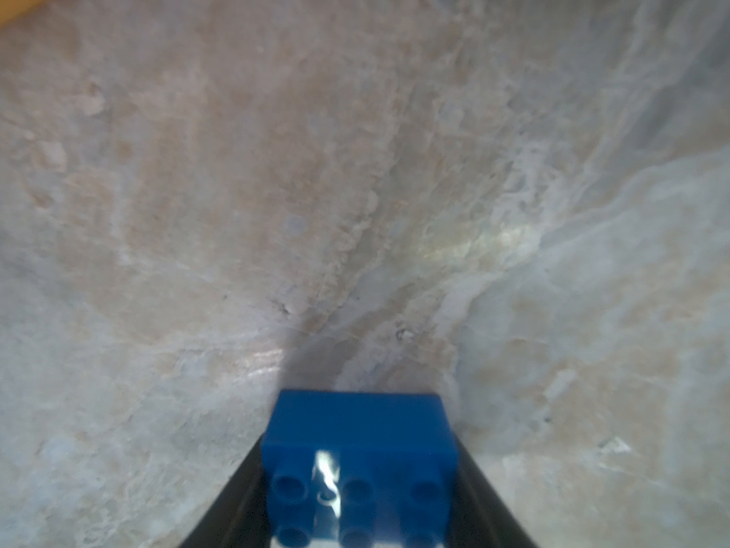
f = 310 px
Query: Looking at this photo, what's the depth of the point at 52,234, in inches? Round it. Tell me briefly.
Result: Depth: 3 inches.
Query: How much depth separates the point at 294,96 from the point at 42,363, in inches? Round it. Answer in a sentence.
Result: It's 1 inch deeper.
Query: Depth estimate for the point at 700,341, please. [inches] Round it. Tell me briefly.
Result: 3 inches or so.
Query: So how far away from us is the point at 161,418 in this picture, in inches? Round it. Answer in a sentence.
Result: The point at 161,418 sits about 4 inches away.
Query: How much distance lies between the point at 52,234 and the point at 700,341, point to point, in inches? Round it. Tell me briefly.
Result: About 7 inches apart.
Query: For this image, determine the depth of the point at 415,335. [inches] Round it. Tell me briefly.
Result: Maybe 3 inches.
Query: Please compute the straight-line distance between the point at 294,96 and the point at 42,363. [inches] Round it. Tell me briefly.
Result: 4 inches or so.
